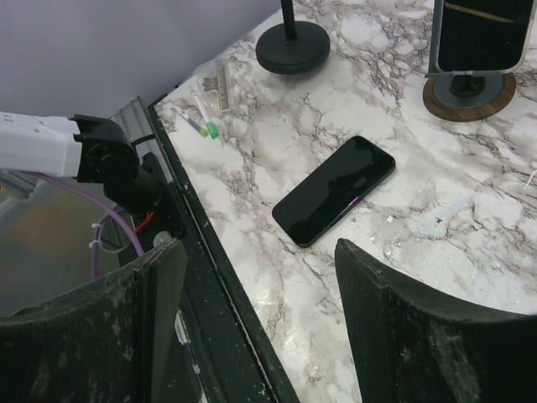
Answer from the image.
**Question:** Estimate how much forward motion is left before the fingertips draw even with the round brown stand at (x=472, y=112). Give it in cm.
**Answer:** That'd be 22.8 centimeters.

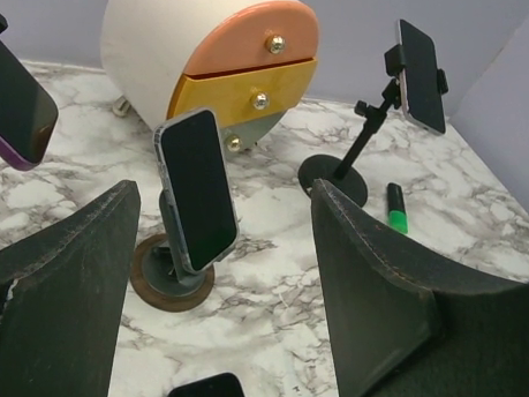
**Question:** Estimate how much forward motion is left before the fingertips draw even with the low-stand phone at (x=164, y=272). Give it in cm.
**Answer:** That'd be 11.1 centimeters.

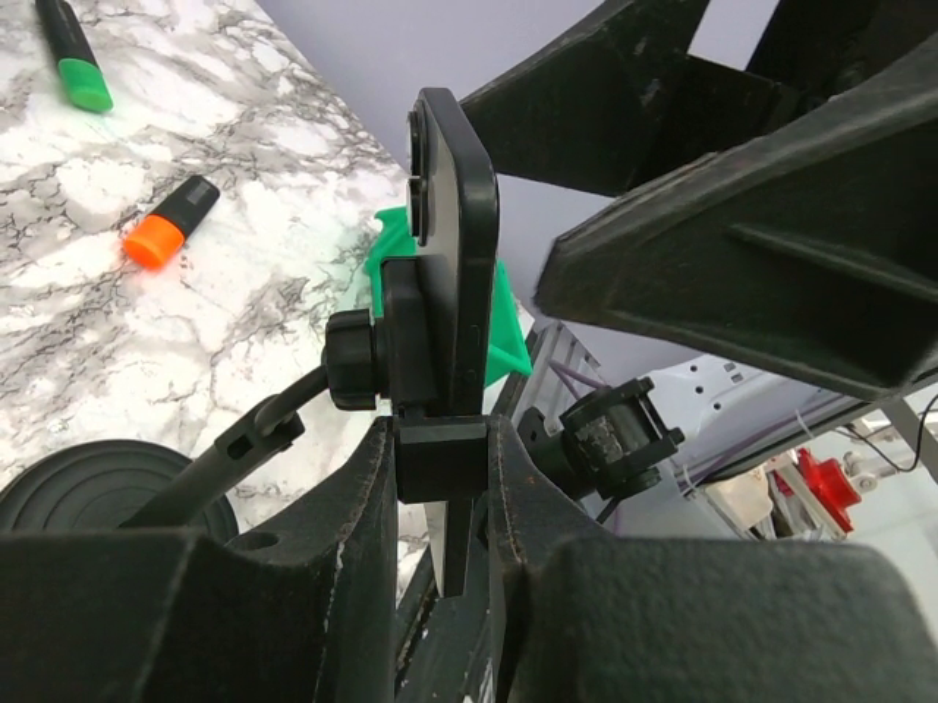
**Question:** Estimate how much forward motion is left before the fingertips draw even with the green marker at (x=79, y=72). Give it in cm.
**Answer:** That'd be 32.7 centimeters.

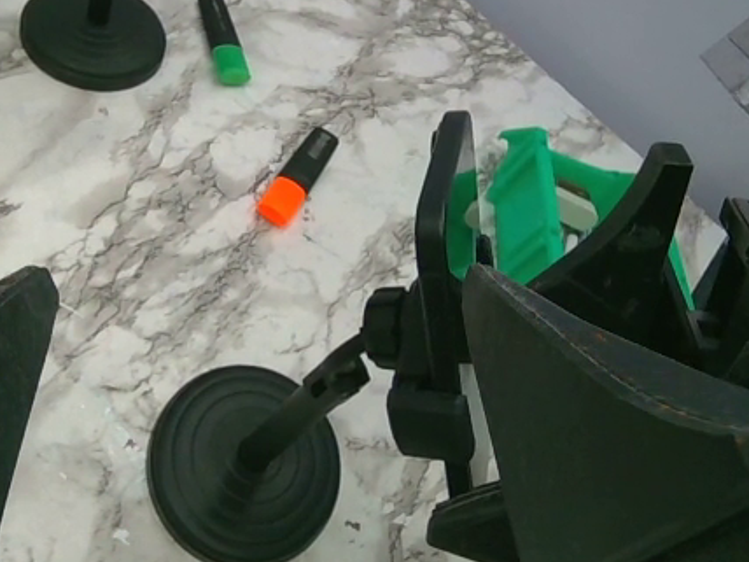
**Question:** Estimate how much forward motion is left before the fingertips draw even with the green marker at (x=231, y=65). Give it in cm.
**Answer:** That'd be 36.2 centimeters.

